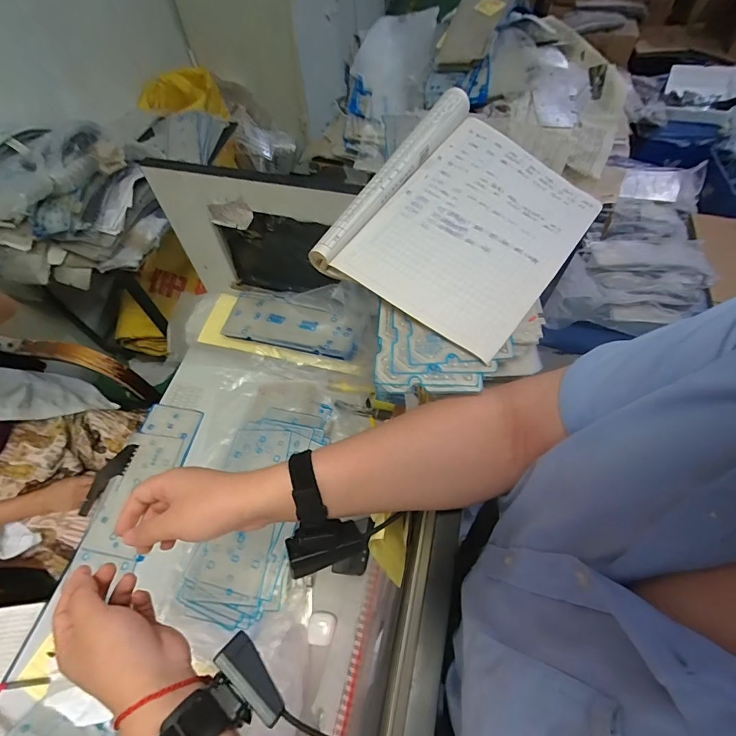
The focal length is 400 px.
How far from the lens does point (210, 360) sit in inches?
35.17

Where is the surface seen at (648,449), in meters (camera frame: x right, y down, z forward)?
(0.160, 0.046, 0.228)

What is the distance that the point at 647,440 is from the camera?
0.760ft

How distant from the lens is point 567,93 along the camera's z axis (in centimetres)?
111.5

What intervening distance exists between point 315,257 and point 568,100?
3.703ft

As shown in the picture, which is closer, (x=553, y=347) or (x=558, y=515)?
(x=558, y=515)

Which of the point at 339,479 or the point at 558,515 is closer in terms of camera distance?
the point at 558,515

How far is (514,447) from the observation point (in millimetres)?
335

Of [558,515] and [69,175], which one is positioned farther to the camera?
[69,175]

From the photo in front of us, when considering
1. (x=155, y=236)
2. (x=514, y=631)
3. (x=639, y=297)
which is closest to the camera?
(x=514, y=631)

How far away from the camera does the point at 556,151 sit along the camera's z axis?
41.39 inches

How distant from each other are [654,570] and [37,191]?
1.434 meters

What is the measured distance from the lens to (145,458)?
783mm

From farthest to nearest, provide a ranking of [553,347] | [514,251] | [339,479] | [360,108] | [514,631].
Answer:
[553,347] > [360,108] > [514,251] > [339,479] > [514,631]

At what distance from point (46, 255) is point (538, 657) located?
4.930 feet

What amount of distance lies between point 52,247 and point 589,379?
1.440 metres

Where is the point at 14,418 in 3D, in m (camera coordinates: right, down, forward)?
(-0.838, 0.120, 0.950)

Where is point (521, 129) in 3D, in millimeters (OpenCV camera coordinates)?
(387, -600, 1006)

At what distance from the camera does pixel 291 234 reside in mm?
732

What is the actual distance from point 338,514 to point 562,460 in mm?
192

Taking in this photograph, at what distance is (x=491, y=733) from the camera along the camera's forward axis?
20.9cm

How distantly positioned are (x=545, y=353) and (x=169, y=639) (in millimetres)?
1807

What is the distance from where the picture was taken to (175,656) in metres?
0.326
